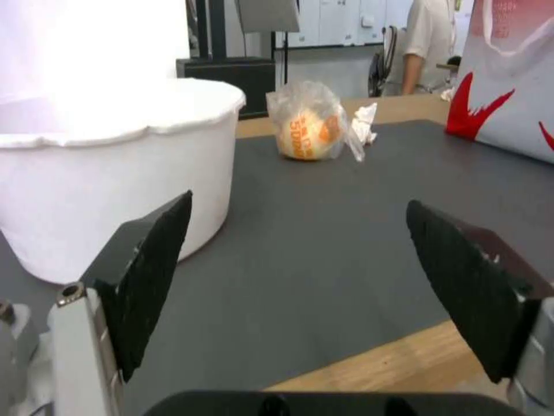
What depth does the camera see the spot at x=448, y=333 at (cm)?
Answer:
17.6 centimetres
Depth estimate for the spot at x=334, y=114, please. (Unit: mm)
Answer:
388 millimetres
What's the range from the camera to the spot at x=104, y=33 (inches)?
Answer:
23.8 inches
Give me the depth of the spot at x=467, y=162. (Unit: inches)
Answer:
15.7 inches
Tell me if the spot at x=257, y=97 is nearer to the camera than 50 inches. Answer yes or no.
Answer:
Yes
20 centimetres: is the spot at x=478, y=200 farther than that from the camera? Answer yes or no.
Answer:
Yes
